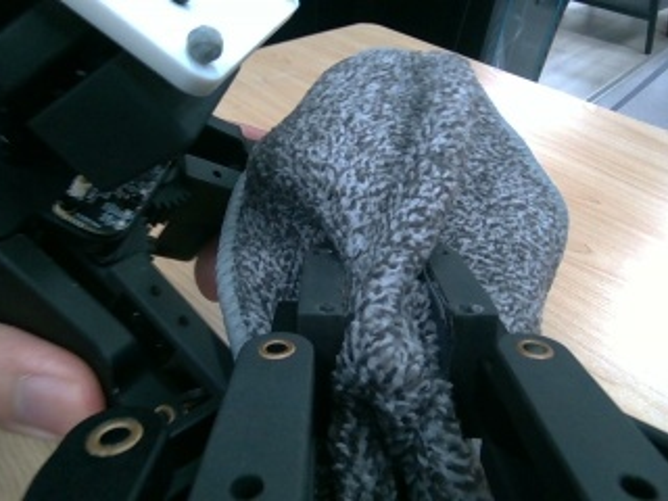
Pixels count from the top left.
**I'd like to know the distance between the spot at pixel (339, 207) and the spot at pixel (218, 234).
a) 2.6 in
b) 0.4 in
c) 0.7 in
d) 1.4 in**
a

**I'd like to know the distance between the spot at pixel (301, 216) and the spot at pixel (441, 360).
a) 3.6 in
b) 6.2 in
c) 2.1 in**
c

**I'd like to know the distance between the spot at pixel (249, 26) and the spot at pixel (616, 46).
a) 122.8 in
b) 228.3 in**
a

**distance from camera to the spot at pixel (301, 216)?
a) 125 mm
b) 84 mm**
a

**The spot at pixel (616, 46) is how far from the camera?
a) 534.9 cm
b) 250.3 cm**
b

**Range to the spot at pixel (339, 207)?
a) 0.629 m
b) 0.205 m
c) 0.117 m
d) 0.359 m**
c

